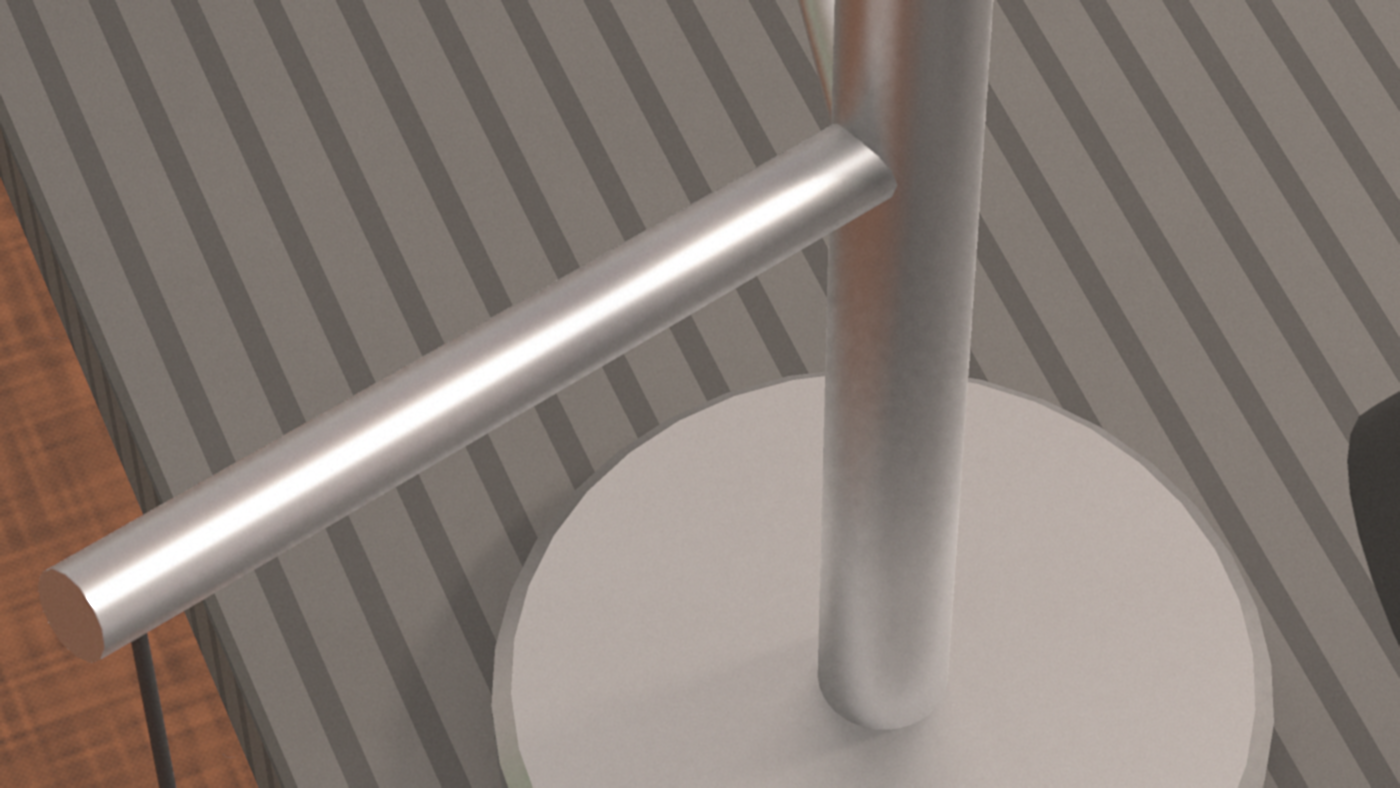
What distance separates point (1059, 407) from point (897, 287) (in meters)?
0.130

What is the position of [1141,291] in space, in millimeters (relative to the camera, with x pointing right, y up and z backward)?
(71, 16, -765)

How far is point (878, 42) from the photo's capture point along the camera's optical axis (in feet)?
1.885

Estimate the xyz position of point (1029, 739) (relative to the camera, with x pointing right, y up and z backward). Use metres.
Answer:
(0.049, -0.051, -0.700)

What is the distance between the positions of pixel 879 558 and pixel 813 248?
11.6 centimetres

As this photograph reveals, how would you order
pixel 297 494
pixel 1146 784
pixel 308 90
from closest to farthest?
pixel 297 494 → pixel 1146 784 → pixel 308 90

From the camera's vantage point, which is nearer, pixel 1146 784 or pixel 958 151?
pixel 958 151

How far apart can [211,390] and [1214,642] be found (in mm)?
165

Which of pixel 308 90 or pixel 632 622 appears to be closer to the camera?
pixel 632 622

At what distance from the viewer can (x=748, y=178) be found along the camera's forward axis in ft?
1.920

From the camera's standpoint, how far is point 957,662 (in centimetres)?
70.8

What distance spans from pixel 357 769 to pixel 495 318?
16.8 centimetres

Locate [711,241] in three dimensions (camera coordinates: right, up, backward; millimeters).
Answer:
(1, 18, -576)

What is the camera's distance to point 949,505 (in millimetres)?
661

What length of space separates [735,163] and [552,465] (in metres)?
0.067

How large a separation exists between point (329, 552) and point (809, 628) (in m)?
0.079

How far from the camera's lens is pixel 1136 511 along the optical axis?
2.375 ft

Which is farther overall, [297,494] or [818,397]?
[818,397]

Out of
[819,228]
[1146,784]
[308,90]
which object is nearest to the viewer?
[819,228]

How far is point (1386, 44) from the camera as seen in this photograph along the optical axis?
0.795 meters

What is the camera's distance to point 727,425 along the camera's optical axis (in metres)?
0.734

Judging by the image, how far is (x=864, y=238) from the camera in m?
0.607

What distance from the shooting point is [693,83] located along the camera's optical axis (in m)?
0.791
